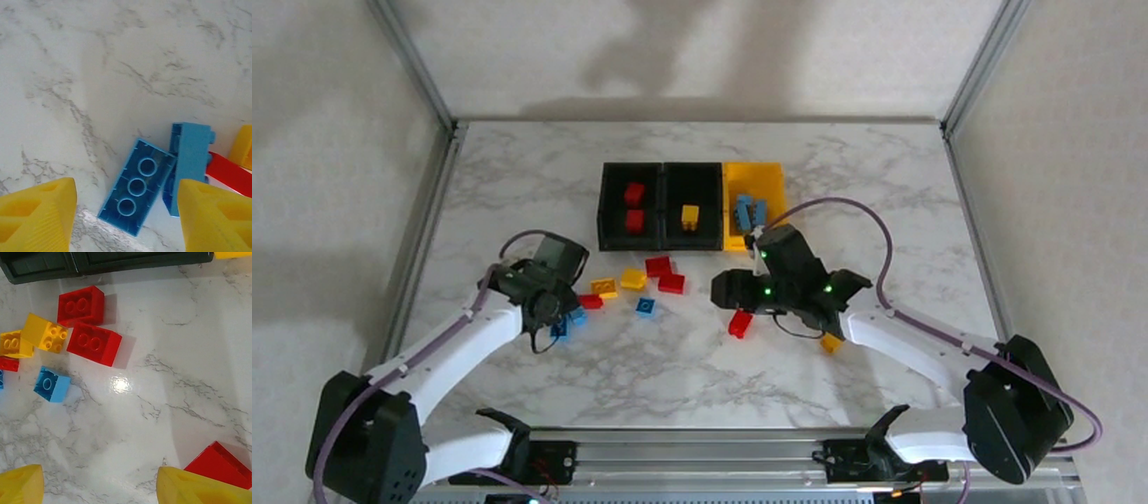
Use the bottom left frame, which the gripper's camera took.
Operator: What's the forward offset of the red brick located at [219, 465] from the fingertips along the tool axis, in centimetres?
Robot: 4.0 centimeters
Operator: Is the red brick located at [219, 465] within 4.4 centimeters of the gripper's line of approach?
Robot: No
